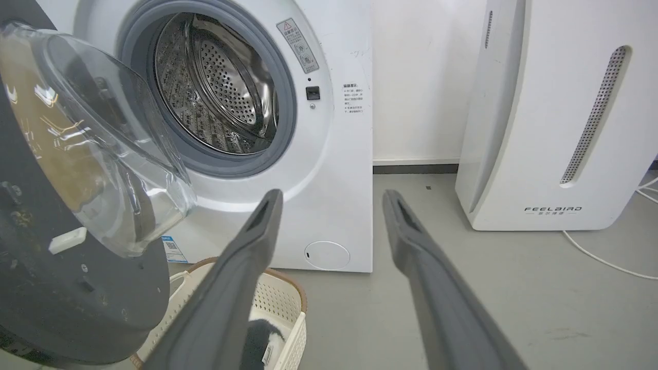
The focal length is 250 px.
In this photo, of the spot at [154, 79] and the spot at [419, 19], the one closer to the camera is the spot at [154, 79].
When the spot at [498, 168] and the spot at [257, 239] are compared by distance to the camera, the closer is the spot at [257, 239].
Along the camera's viewing axis, the spot at [346, 255] is 62.2cm out.
From the viewpoint of this photo, the spot at [425, 147] is 98.1cm away.
The distance from the camera to the spot at [329, 130] is 45.4cm.
Measured point to point, the spot at [329, 130] and the spot at [419, 19] are 56.9cm apart.
